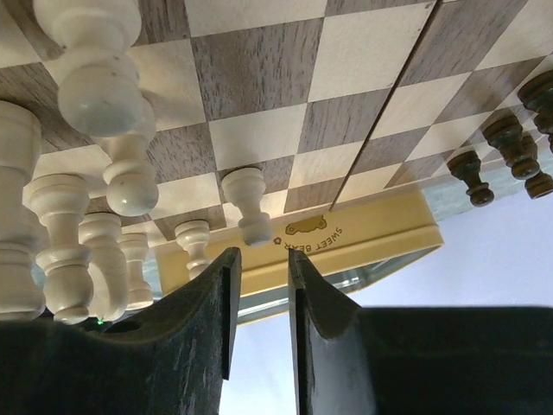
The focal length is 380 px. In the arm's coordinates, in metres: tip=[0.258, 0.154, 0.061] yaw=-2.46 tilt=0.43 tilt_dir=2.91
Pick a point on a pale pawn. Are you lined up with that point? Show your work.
Pale pawn: pixel (249, 203)
Spot straight below the gripper: (248, 191)
Error right in the image ≈ -0.002 m
Error up in the image ≈ 0.015 m, ignoring height (the point only appears below the landing spot because of the viewpoint)
Image right, in the arm's axes = (cos(yaw), sin(yaw)) = (cos(-2.46), sin(-2.46)) = (-0.777, -0.630)
Image up, in the arm's axes = (-sin(yaw), cos(yaw)) = (0.630, -0.777)
Move = error right * image right + error up * image up = -0.002 * (-0.777, -0.630) + 0.015 * (0.630, -0.777) = (0.011, -0.010) m
Goal = tip + move = (0.258, 0.154) + (0.011, -0.010) = (0.269, 0.144) m
Length of the move = sqrt(0.011^2 + (-0.010)^2) = 0.015 m
Lined up (within 0.02 m)? 0.015 < 0.02, so yes
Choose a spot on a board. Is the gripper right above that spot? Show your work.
Board: pixel (251, 129)
Spot straight below the gripper: (248, 191)
Error right in the image ≈ 0.004 m
Error up in the image ≈ 0.047 m
Image right, in the arm's axes = (cos(yaw), sin(yaw)) = (cos(-2.46), sin(-2.46)) = (-0.777, -0.630)
Image up, in the arm's axes = (-sin(yaw), cos(yaw)) = (0.630, -0.777)
Move = error right * image right + error up * image up = 0.004 * (-0.777, -0.630) + 0.047 * (0.630, -0.777) = (0.027, -0.039) m
Goal = tip + move = (0.258, 0.154) + (0.027, -0.039) = (0.285, 0.115) m
Length of the move = sqrt(0.027^2 + (-0.039)^2) = 0.047 m
Lined up (within 0.02 m)? 0.047 >= 0.02, so no
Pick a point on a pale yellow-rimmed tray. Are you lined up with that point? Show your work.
Pale yellow-rimmed tray: pixel (337, 238)
Spot straight below the gripper: (248, 191)
Error right in the image ≈ 0.046 m
Error up in the image ≈ -0.071 m
Image right, in the arm's axes = (cos(yaw), sin(yaw)) = (cos(-2.46), sin(-2.46)) = (-0.777, -0.630)
Image up, in the arm's axes = (-sin(yaw), cos(yaw)) = (0.630, -0.777)
Move = error right * image right + error up * image up = 0.046 * (-0.777, -0.630) + (-0.071) * (0.630, -0.777) = (-0.080, 0.026) m
Goal = tip + move = (0.258, 0.154) + (-0.080, 0.026) = (0.178, 0.180) m
Length of the move = sqrt((-0.080)^2 + 0.026^2) = 0.084 m
Lined up (within 0.02 m)? 0.084 >= 0.02, so no
